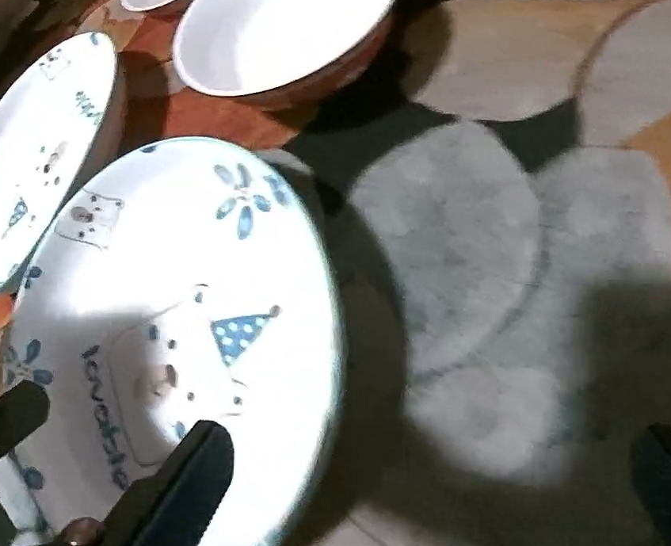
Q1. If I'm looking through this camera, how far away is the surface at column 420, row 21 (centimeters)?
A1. 22.3 cm

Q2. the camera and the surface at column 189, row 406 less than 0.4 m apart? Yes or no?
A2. yes

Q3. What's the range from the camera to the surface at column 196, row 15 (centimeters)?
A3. 21.5 cm

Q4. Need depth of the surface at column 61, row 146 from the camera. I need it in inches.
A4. 11.4 in

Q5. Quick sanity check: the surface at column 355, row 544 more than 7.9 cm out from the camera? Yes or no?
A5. yes

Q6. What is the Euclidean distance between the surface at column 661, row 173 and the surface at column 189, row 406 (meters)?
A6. 0.216 m

